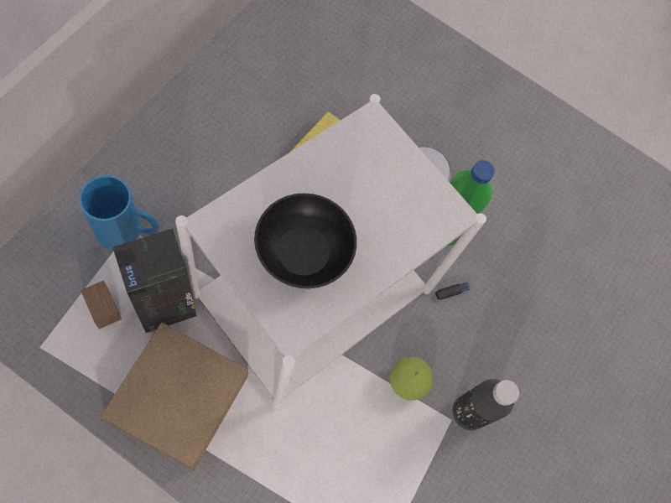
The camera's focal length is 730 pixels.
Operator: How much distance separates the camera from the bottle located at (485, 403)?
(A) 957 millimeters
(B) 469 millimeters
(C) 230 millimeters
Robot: (A)
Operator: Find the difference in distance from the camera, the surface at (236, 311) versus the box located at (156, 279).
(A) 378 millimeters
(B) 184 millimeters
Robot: (B)
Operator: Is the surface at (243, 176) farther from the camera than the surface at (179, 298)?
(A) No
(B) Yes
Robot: (B)
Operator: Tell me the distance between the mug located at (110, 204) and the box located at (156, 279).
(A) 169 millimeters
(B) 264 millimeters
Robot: (B)
